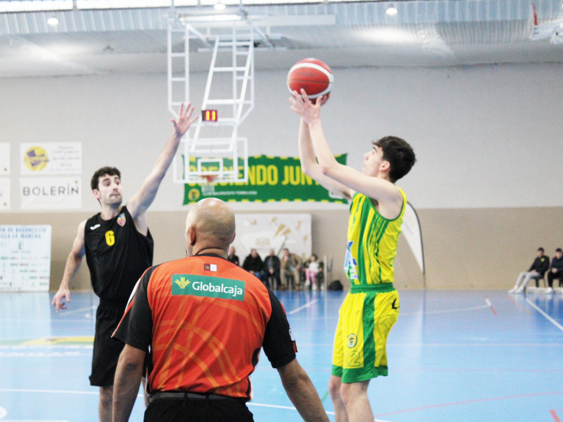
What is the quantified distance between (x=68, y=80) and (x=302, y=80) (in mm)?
19753

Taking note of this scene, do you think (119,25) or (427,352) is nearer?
(427,352)

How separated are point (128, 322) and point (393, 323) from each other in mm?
1828

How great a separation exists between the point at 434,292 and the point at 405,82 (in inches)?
268

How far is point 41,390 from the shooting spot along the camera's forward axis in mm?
6393

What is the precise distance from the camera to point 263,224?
2082cm

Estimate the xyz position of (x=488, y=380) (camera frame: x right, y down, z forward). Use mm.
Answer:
(2151, 1760, 6704)

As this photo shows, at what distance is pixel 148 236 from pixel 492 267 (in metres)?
17.8

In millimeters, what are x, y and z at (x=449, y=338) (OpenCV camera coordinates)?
(2526, 1916, 9681)

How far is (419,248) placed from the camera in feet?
68.2

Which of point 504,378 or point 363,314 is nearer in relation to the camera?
point 363,314

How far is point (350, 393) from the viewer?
3.61 meters

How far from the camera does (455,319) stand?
12.2 meters

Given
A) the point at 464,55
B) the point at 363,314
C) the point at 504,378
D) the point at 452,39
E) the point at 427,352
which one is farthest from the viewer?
the point at 464,55

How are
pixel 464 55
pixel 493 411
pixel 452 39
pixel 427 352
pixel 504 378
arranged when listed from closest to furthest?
pixel 493 411 < pixel 504 378 < pixel 427 352 < pixel 452 39 < pixel 464 55

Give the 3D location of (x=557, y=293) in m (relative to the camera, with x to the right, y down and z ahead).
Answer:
(7.87, 2.35, 18.38)

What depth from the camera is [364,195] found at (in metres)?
3.80

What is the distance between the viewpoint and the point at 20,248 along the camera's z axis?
2070 centimetres

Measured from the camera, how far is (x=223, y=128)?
21534 mm

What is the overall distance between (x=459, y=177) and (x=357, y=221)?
17.7 meters

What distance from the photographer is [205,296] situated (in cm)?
236

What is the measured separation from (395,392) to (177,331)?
4.30m

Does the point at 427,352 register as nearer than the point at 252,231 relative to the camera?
Yes
